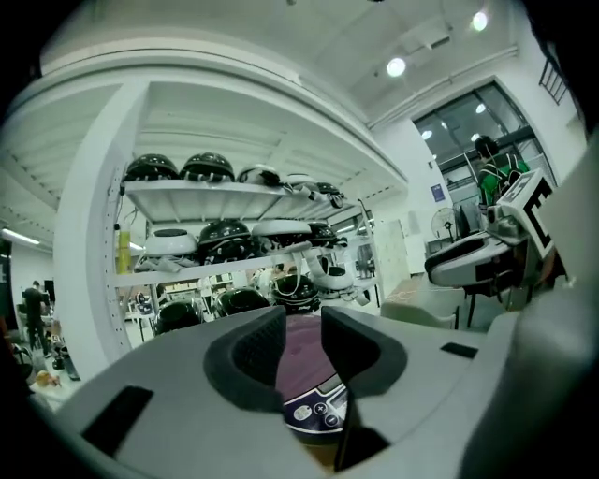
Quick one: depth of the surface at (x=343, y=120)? 145.5 cm
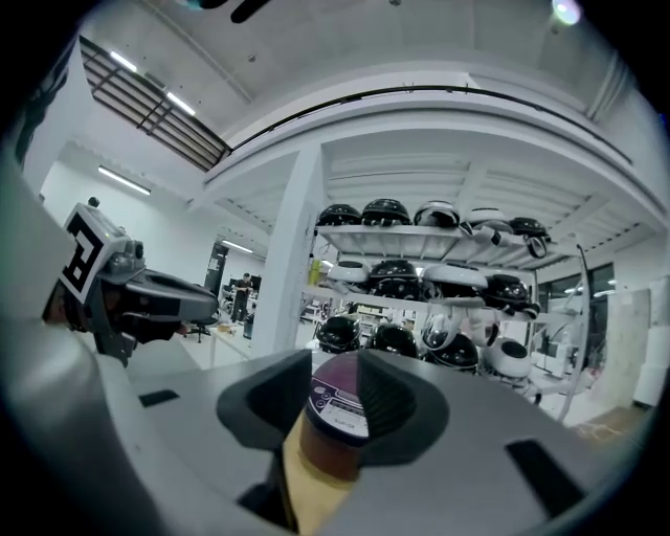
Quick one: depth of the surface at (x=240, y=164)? 169.9 cm
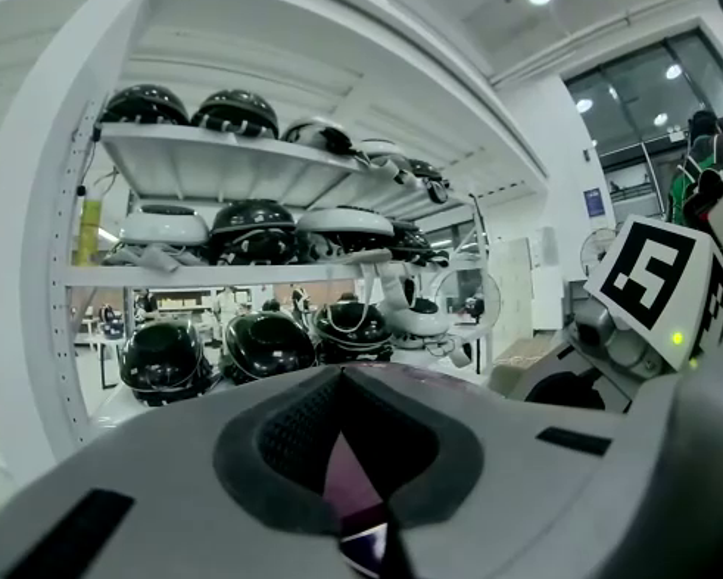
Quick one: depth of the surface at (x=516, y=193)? 357.0 cm
